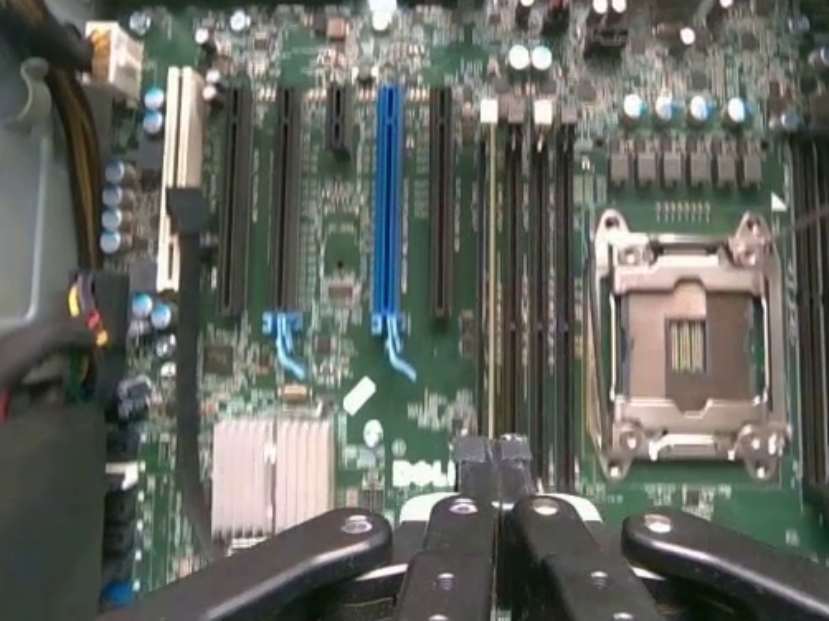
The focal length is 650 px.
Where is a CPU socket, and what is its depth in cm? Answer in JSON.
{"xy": [687, 365], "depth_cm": 24.9}
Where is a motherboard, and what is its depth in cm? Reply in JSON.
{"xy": [501, 210], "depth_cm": 25.6}
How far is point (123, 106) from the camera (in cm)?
26.5
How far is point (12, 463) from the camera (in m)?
0.18
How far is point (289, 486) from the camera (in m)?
0.24
